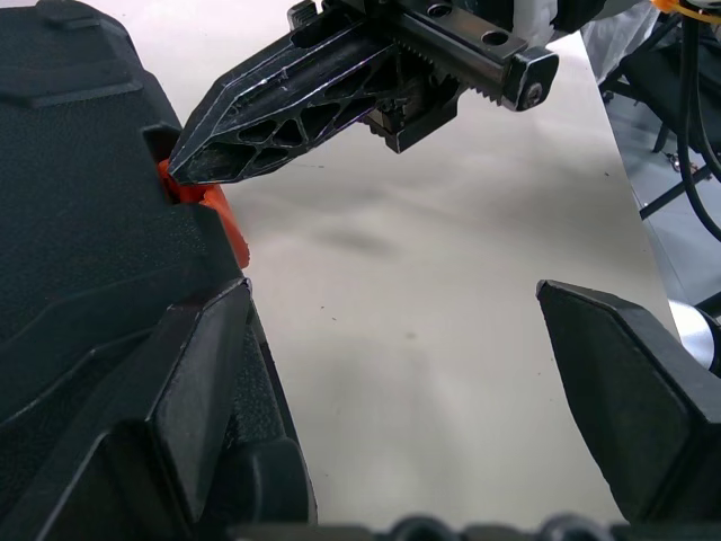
Q: Does the spot at pixel x=30, y=156 lie beyond 60 mm of the camera?
A: Yes
Q: Does the spot at pixel x=184, y=453 lie beyond 30 mm of the camera?
A: Yes
Q: Does the spot at pixel x=348, y=431 lie beyond 200 mm of the camera?
A: No
Q: Does the spot at pixel x=546, y=183 lie beyond 400 mm of the camera?
A: No
Q: Does the spot at pixel x=270, y=229 lie beyond 100 mm of the camera?
A: Yes
Q: Does the spot at pixel x=79, y=294 lie beyond 200 mm of the camera?
A: No
